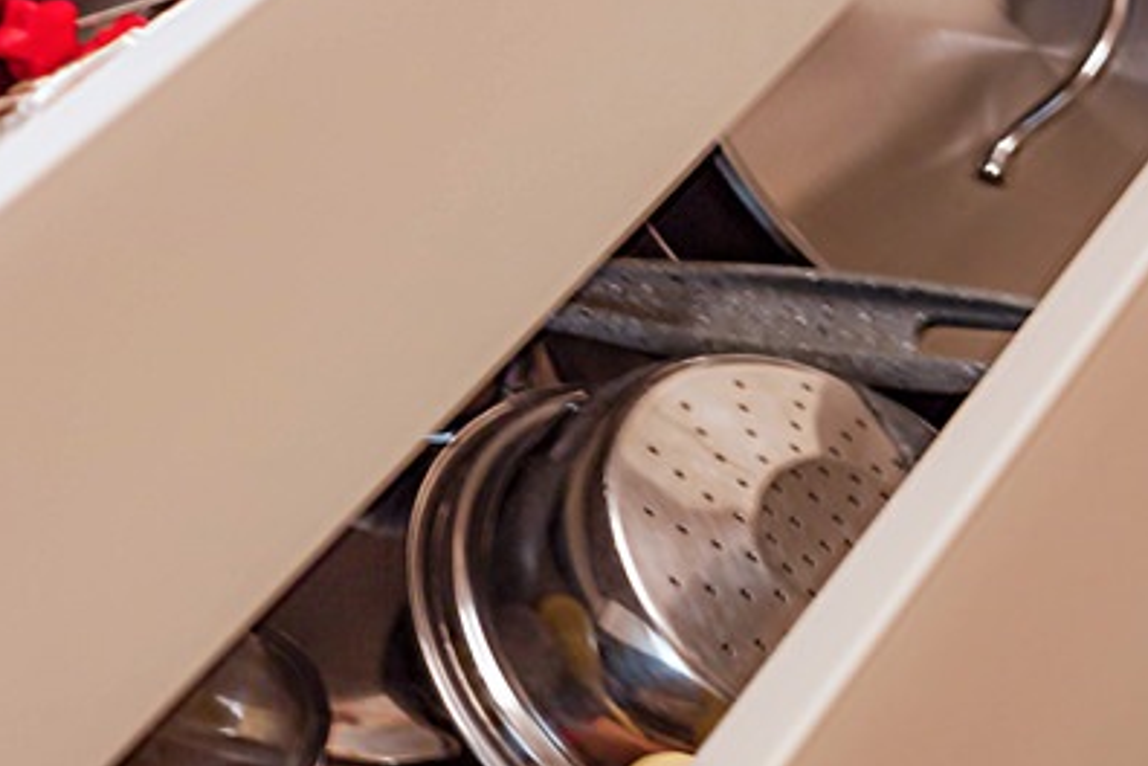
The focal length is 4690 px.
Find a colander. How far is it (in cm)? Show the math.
Position in the image: (636, 561)
Opposite edges: (456, 723), (845, 381)
Apparent span = √((845 - 456)² + (723 - 381)²) = 518 px
Actual span ≈ 18.7 cm
Depth = focal length × actual span / apparent span = 4690 × 18.7 / 518 = 169.3 cm
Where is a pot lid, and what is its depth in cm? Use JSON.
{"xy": [992, 71], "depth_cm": 199.6}
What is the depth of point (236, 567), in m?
1.295
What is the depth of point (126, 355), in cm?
121.7
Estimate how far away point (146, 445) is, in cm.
123.6
